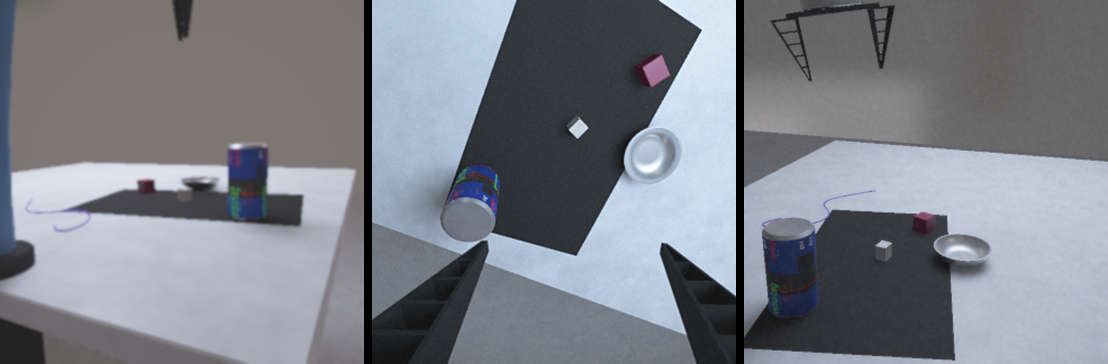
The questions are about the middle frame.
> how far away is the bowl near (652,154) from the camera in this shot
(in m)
About 0.490 m.
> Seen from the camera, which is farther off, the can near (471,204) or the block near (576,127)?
The block.
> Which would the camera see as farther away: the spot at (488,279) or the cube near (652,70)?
The spot at (488,279).
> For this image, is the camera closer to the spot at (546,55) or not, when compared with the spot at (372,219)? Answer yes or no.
Yes.
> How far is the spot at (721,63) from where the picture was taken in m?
About 0.442 m.
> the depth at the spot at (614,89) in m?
About 0.440 m.
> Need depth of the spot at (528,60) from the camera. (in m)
About 0.410 m.
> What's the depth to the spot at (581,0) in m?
About 0.387 m.
